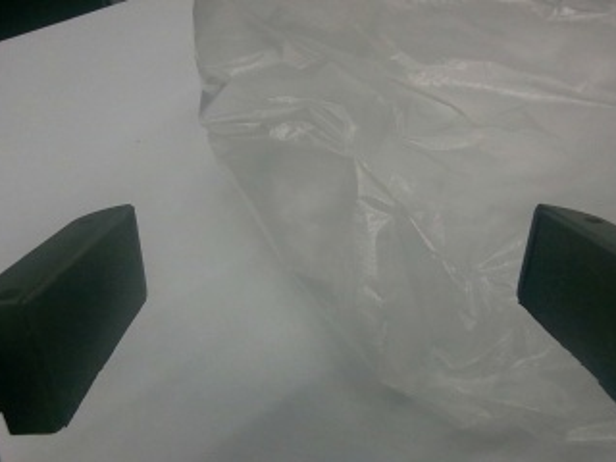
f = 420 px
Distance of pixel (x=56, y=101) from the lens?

10 inches

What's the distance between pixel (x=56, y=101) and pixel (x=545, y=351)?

12 inches

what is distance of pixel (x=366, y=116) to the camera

5 inches

